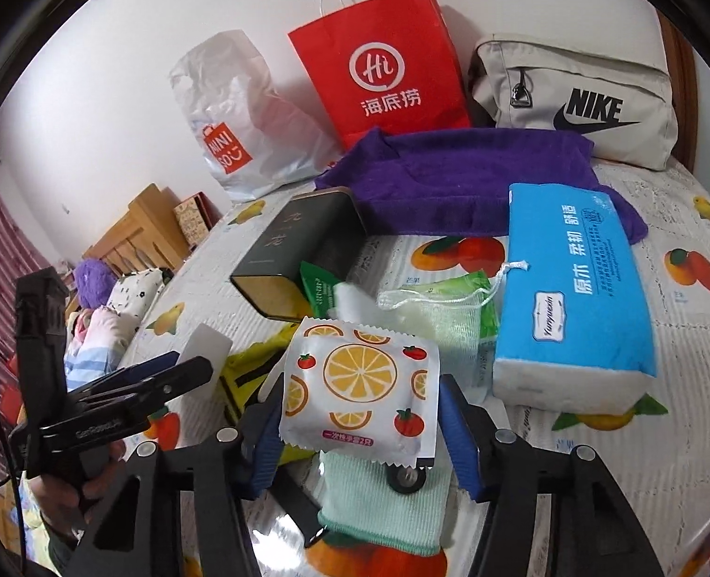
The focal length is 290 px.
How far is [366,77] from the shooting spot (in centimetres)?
36.1

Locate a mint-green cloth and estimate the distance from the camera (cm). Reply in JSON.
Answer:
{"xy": [384, 507], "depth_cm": 11.5}

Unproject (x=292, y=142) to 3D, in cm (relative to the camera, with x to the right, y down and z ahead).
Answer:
(-10.8, -24.8, 43.6)

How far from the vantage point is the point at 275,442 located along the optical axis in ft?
0.268

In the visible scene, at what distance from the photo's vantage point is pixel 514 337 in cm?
11.4

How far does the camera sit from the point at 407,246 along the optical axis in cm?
27.2

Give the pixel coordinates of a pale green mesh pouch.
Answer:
(436, 310)

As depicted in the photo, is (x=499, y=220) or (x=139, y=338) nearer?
(x=499, y=220)

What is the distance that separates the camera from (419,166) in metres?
0.374

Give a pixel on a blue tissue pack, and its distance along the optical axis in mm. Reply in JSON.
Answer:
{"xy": [572, 292], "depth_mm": 112}

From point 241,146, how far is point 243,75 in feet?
0.416

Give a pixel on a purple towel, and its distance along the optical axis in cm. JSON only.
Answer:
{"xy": [464, 179], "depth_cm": 31.3}

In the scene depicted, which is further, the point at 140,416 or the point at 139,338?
the point at 139,338

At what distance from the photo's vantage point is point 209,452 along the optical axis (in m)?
0.062

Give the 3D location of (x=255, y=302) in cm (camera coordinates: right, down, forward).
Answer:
(-9.3, 1.2, 25.7)

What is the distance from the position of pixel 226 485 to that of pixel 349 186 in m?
0.389

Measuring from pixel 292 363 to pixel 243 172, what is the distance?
0.460 m

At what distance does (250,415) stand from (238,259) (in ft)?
1.135

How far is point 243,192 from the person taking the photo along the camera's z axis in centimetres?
52.6

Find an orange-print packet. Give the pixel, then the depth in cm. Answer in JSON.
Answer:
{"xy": [361, 390], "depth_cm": 10.1}

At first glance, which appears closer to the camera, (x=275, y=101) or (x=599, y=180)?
(x=599, y=180)

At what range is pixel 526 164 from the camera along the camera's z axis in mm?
291
